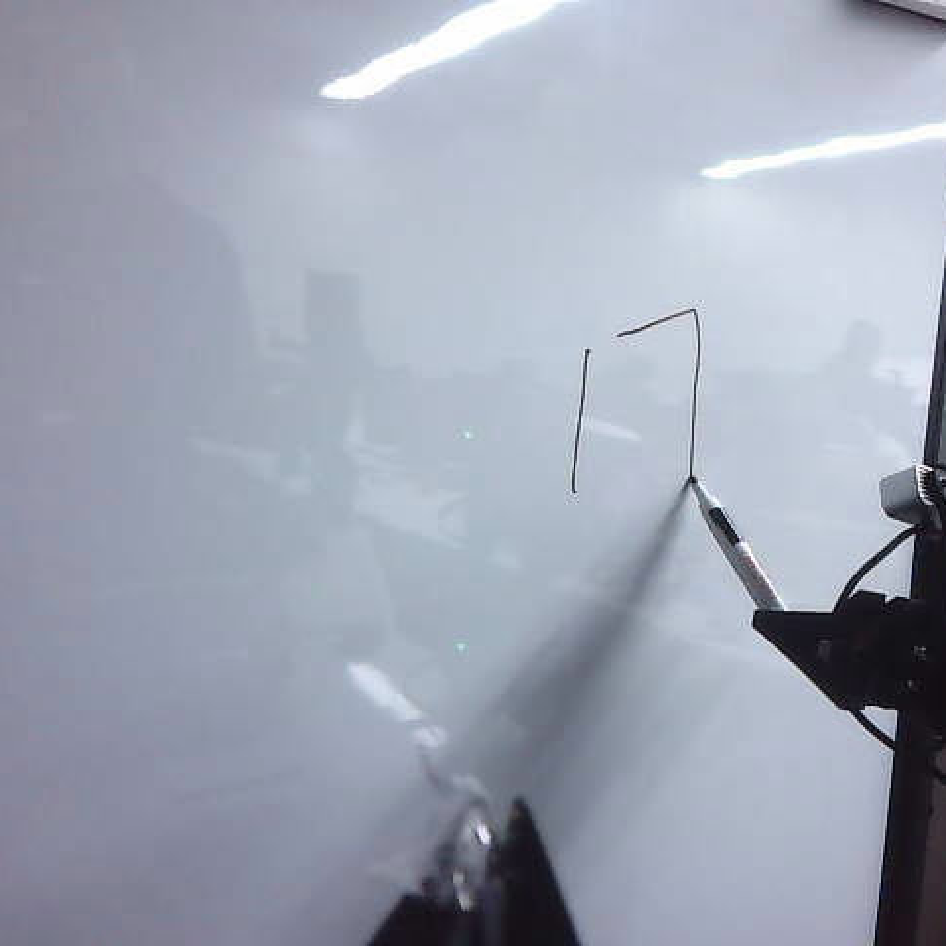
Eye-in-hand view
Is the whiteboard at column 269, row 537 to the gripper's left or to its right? Left
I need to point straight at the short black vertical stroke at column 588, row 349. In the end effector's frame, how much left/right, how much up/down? Right: 1 cm and down: 11 cm
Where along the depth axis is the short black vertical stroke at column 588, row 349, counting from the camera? 51 cm
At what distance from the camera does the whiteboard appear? 43 cm
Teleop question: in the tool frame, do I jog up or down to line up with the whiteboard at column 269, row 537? Down
